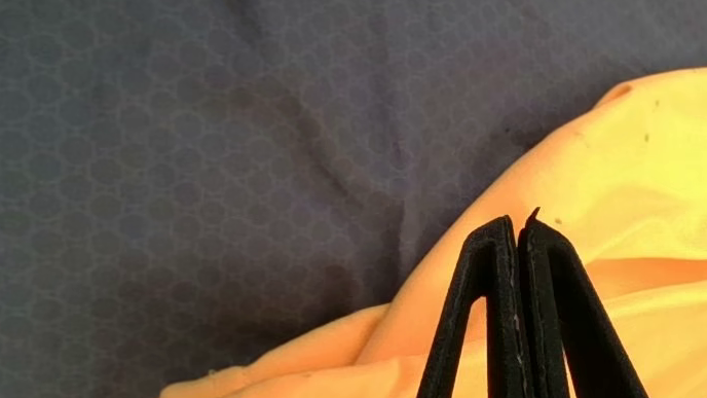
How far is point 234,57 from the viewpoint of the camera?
0.608 feet

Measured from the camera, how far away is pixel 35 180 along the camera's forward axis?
0.551 ft

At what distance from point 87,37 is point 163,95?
20 millimetres

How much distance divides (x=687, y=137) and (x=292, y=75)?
0.172m

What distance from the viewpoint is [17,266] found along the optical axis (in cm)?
16.9

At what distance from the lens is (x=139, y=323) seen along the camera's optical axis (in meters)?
0.184

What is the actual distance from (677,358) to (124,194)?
0.242m

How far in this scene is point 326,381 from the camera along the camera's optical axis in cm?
16.8

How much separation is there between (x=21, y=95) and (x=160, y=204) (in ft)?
0.126

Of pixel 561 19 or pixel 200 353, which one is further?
pixel 561 19

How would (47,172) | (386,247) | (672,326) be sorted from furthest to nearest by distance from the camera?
(672,326) > (386,247) > (47,172)

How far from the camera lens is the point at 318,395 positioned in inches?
6.58

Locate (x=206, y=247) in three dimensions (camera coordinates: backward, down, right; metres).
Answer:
(-0.187, 0.014, -0.039)

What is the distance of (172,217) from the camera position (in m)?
0.182

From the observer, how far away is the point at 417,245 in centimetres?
21.7

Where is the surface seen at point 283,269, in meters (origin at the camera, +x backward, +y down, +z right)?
(-0.198, 0.021, -0.020)

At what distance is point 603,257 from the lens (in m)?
0.236

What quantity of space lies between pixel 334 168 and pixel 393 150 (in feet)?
0.068

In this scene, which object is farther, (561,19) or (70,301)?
(561,19)

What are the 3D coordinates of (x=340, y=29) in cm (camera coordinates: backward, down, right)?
(-19.9, -4.8, -0.3)

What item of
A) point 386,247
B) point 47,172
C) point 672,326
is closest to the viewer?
point 47,172

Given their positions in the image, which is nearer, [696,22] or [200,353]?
[200,353]

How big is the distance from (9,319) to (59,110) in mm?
51
